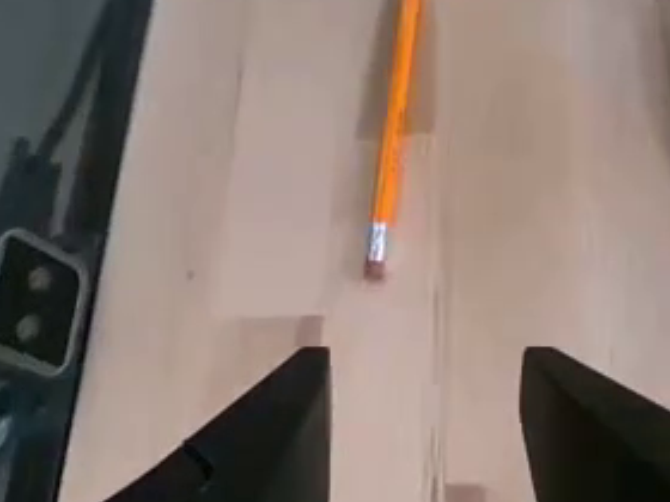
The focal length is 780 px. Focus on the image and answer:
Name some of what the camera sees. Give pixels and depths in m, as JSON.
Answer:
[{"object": "orange pencil", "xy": [398, 75], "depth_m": 0.295}]

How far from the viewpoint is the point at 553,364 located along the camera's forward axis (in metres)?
0.10

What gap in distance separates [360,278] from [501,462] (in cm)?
7.9

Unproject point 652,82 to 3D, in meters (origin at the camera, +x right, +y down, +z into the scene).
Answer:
(0.112, -0.059, 0.268)

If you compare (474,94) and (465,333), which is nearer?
(465,333)

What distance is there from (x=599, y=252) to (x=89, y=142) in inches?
8.44

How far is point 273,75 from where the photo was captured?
1.056 ft

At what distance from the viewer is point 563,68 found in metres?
0.28

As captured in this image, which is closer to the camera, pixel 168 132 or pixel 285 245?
pixel 285 245

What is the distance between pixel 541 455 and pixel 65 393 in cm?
23.1

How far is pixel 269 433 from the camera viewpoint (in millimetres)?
77

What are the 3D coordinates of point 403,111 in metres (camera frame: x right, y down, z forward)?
(0.026, -0.053, 0.295)

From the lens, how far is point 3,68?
1.67 m

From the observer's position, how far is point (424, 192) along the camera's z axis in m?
0.28

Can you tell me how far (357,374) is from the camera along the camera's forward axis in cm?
26.0

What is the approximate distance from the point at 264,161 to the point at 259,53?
0.175 feet

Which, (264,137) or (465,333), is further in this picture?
(264,137)

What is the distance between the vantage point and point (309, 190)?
0.29 m
